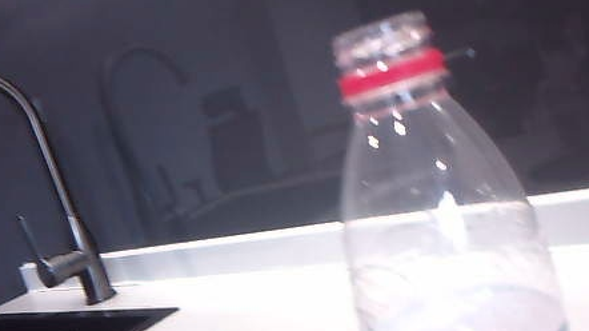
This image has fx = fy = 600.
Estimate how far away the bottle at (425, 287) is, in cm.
18.2
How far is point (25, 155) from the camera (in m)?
1.093
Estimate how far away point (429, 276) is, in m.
0.175
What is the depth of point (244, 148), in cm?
82.2
